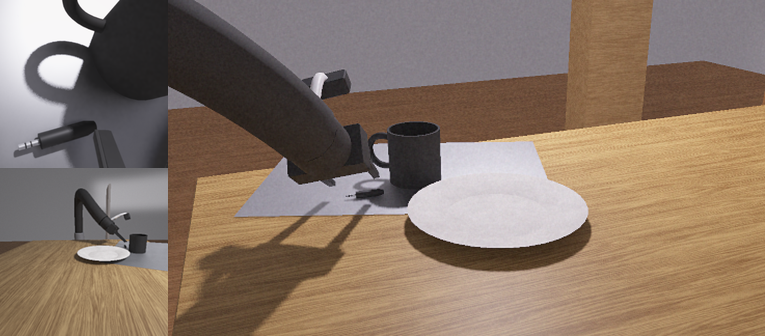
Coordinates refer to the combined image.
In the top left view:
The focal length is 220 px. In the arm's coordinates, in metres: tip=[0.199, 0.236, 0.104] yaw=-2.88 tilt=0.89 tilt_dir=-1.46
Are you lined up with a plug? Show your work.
Plug: pixel (61, 135)
Where the gripper would land if it went straight down: (37, 133)
Error right in the image ≈ 0.013 m
Error up in the image ≈ 0.000 m
Image right, in the arm's axes = (cos(yaw), sin(yaw)) = (cos(-2.88), sin(-2.88)) = (-0.966, -0.259)
Image up, in the arm's axes = (-sin(yaw), cos(yaw)) = (0.259, -0.966)
Move = error right × image right + error up × image up = 0.013 × (-0.966, -0.259) + 0.000 × (0.259, -0.966) = (-0.013, -0.003) m
New position = tip + move = (0.199, 0.236) + (-0.013, -0.003) = (0.186, 0.233) m
Distance to move = √((-0.013)² + (-0.003)²) = 0.013 m
Lined up (within 0.02 m)? 0.013 < 0.02, so yes
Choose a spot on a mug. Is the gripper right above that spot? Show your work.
Mug: pixel (134, 37)
Where the gripper would land if it went straight down: (37, 133)
Error right in the image ≈ 0.043 m
Error up in the image ≈ 0.051 m
Image right, in the arm's axes = (cos(yaw), sin(yaw)) = (cos(-2.88), sin(-2.88)) = (-0.966, -0.259)
Image up, in the arm's axes = (-sin(yaw), cos(yaw)) = (0.259, -0.966)
Move = error right × image right + error up × image up = 0.043 × (-0.966, -0.259) + 0.051 × (0.259, -0.966) = (-0.028, -0.060) m
New position = tip + move = (0.199, 0.236) + (-0.028, -0.060) = (0.171, 0.176) m
Distance to move = √((-0.028)² + (-0.060)²) = 0.066 m
Lined up (within 0.02 m)? 0.066 ≥ 0.02, so no
